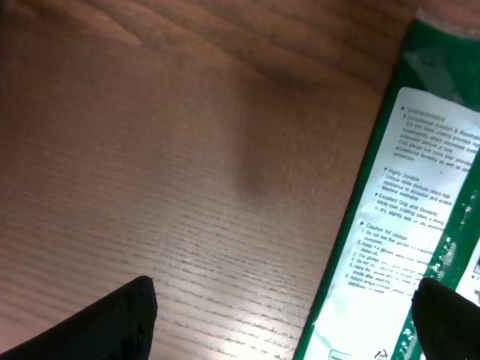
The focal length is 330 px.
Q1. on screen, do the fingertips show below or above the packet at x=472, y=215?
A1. Below.

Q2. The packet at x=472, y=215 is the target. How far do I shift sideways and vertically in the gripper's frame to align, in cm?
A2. 10.6 cm right, 2.4 cm down.

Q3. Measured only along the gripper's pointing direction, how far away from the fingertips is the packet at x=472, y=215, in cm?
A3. 8.2 cm.

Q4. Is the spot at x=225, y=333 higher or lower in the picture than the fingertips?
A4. Lower.

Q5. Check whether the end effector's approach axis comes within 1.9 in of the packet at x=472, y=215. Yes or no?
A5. No.

